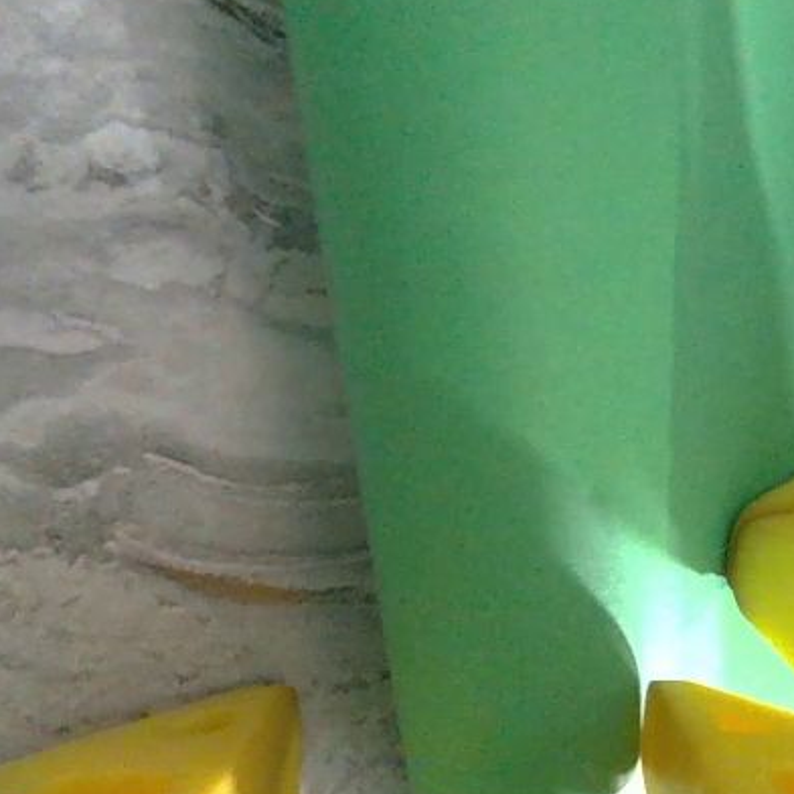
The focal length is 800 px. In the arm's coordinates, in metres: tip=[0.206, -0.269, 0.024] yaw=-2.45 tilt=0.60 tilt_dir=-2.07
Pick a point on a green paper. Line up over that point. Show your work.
Green paper: pixel (572, 138)
Where the gripper would land: (468, 727)
Error right in the image: about 0.010 m
Error up in the image: about 0.066 m
Image right, in the arm's axes = (cos(yaw), sin(yaw)) = (cos(-2.45), sin(-2.45)) = (-0.770, -0.638)
Image up, in the arm's axes = (-sin(yaw), cos(yaw)) = (0.638, -0.770)
Move = error right * image right + error up * image up = 0.010 * (-0.770, -0.638) + 0.066 * (0.638, -0.770) = (0.034, -0.057) m
Goal = tip + move = (0.206, -0.269) + (0.034, -0.057) = (0.240, -0.326) m
Distance to move = sqrt(0.034^2 + (-0.057)^2) = 0.066 m
Lined up before the move (within 0.02 m)? 0.066 >= 0.02, so no
